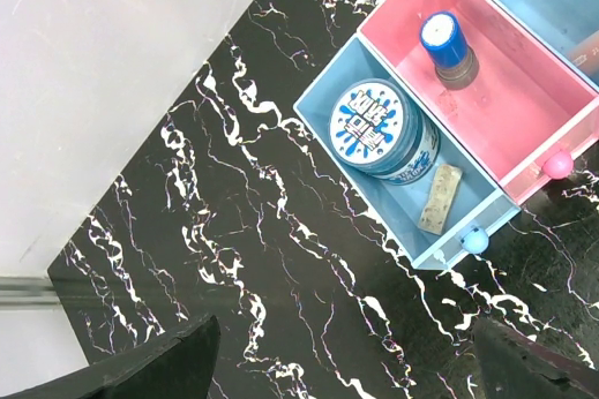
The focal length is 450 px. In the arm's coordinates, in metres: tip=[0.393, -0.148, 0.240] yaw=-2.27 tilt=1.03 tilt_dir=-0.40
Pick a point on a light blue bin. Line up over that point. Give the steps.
Light blue bin: pixel (481, 205)
Going straight down, the gripper lands at: (474, 318)
Offset right in the picture ≈ 0.020 m
Offset up in the picture ≈ 0.071 m
Picture right, in the arm's axes = (cos(yaw), sin(yaw)) = (cos(-2.27), sin(-2.27)) = (-0.644, -0.765)
Picture up, in the arm's axes = (-sin(yaw), cos(yaw)) = (0.765, -0.644)
Move = offset right × picture right + offset up × picture up = 0.020 × (-0.644, -0.765) + 0.071 × (0.765, -0.644) = (0.041, -0.061) m
Goal = tip + move = (0.393, -0.148) + (0.041, -0.061) = (0.434, -0.209) m
Distance to move = √(0.041² + (-0.061)²) = 0.073 m
Lined up before moving (within 0.02 m)? 0.073 ≥ 0.02, so no
